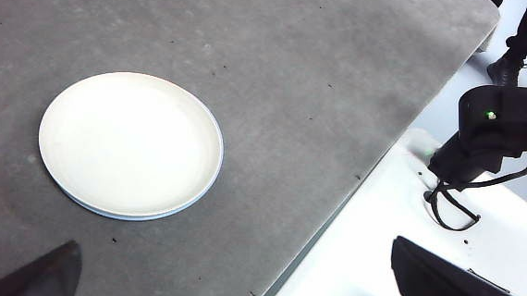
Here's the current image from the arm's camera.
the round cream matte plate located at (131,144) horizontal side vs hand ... Left
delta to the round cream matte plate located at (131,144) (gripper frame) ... Left: 131 mm, down: 103 mm, forward: 378 mm
